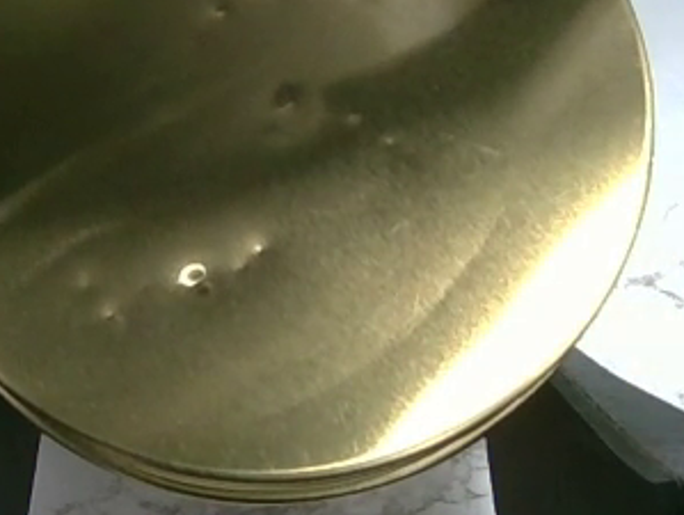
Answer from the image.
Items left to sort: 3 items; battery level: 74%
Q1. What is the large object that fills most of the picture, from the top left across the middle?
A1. a round gold metal tin or lid

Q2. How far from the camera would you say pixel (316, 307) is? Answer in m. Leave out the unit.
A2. 0.087

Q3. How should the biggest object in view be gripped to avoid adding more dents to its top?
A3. Hold it gently by its rim and avoid pressing on the top surface.

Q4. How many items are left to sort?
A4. 3 items

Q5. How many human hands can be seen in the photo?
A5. There are no human hands in the photo.

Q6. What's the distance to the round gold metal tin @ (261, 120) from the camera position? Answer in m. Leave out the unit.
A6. 0.091

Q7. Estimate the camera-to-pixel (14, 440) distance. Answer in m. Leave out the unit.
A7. 0.125

